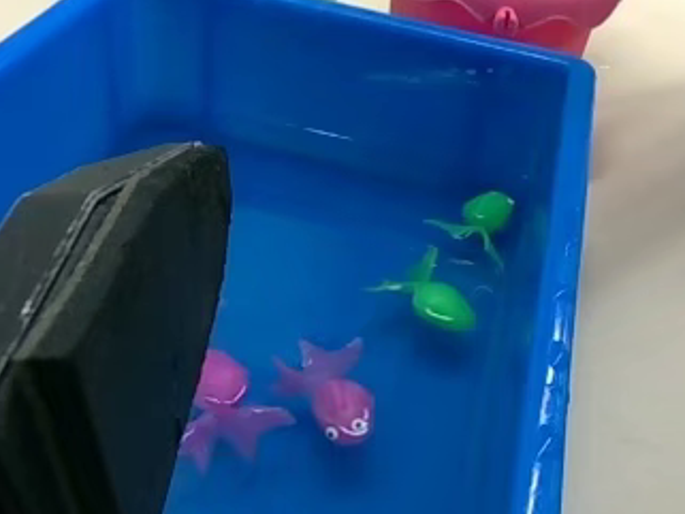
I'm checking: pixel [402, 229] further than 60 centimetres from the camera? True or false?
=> false
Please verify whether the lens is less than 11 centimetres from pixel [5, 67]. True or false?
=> false
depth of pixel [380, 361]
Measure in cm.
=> approx. 27.0 centimetres
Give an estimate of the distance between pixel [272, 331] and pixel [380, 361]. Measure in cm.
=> approx. 3.6 centimetres
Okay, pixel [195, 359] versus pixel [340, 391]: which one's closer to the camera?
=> pixel [195, 359]
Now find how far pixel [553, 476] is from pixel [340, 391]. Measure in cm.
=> approx. 9.2 centimetres
